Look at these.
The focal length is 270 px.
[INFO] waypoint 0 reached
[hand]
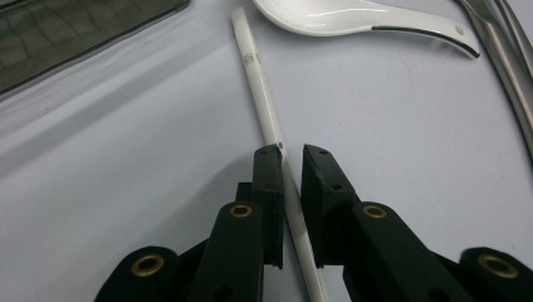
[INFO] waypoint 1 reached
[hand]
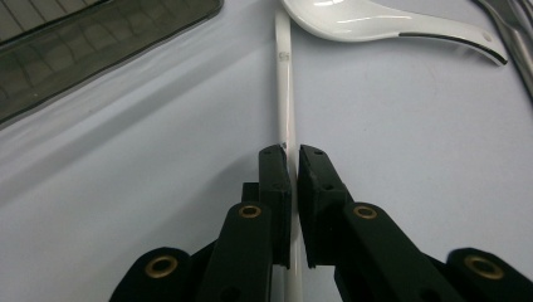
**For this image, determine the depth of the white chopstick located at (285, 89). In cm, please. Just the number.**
13.4

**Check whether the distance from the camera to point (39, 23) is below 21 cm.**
Yes.

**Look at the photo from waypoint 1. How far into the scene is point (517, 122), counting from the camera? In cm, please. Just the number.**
14.1

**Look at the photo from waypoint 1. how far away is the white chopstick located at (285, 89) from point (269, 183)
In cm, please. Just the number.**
6.8

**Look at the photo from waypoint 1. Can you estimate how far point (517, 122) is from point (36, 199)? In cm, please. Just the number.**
22.8

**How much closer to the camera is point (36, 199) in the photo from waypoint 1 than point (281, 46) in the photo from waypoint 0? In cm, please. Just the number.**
3.3

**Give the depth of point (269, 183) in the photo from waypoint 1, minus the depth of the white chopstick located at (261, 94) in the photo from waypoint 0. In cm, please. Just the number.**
-4.8

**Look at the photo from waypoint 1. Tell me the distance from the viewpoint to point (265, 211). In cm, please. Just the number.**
7.0

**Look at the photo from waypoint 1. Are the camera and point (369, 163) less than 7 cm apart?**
No.

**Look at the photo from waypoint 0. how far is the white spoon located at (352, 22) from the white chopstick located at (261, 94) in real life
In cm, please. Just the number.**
6.3

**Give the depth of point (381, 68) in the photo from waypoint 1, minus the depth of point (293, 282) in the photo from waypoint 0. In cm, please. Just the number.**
4.4

